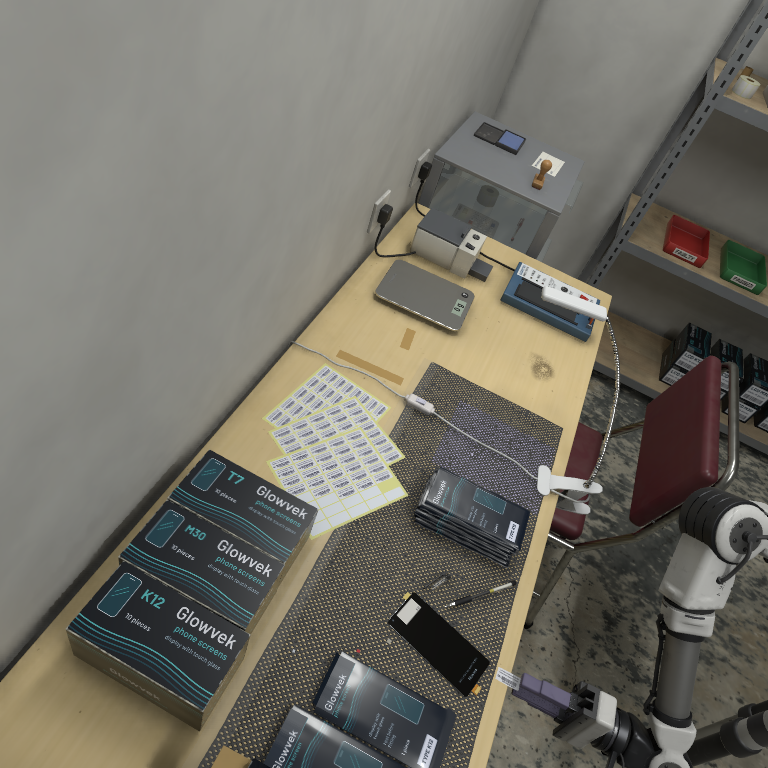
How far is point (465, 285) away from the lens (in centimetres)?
160.1

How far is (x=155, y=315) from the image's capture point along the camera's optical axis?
744mm

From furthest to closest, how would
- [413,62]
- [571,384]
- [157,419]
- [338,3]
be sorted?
[571,384], [413,62], [157,419], [338,3]

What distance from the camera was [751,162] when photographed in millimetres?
2293

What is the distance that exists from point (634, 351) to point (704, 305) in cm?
35.5

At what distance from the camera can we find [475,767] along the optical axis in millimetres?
864

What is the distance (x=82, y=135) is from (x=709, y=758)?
4.568ft

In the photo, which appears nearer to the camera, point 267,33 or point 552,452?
point 267,33

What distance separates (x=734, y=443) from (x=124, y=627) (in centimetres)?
118.0

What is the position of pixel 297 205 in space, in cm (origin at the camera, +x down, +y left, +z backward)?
(-28.7, 13.9, -100.2)

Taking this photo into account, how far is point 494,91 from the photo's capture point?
228.1 centimetres

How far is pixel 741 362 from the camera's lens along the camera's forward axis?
2.529m

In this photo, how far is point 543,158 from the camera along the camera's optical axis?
1.916 meters

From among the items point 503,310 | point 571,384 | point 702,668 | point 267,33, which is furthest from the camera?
point 702,668

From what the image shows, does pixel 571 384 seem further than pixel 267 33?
Yes

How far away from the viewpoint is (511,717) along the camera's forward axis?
1661 mm

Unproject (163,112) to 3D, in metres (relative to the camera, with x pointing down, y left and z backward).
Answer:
(-0.252, 0.204, -0.578)

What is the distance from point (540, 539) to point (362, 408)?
1.367 ft

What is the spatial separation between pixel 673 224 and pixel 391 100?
1.625 meters

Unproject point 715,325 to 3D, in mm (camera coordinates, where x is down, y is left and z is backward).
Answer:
(-256, -1452, -2732)

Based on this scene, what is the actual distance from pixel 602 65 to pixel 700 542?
6.615 ft

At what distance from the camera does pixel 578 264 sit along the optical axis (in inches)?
110.54

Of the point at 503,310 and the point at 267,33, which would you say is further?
the point at 503,310
